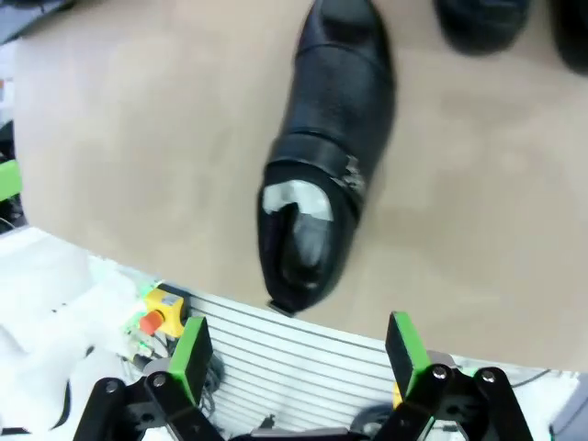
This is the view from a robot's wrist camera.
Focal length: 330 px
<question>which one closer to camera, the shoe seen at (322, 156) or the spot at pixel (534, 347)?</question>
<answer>shoe seen at (322, 156)</answer>
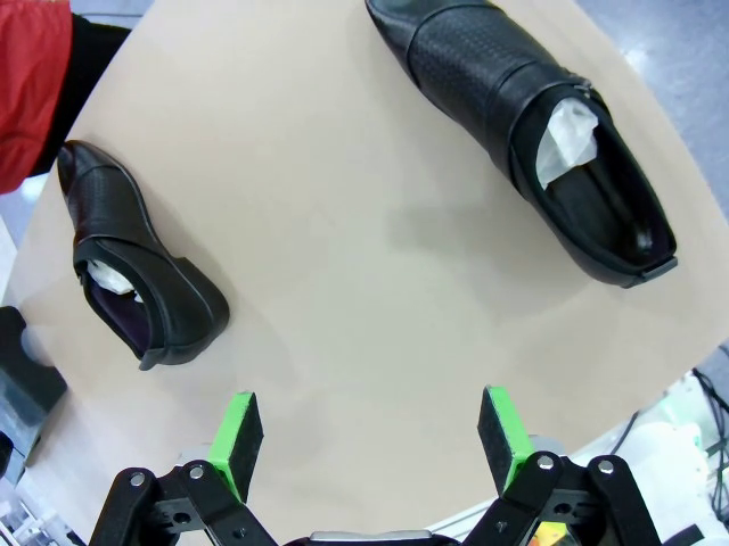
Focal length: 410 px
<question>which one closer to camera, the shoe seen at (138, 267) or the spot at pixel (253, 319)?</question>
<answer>shoe seen at (138, 267)</answer>
